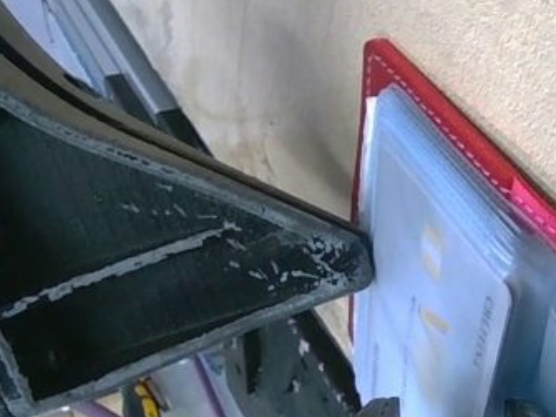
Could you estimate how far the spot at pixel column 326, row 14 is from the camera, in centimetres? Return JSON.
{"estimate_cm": 19}
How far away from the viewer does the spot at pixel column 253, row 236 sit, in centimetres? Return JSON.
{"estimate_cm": 17}
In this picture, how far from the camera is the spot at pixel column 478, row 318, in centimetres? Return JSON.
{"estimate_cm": 13}
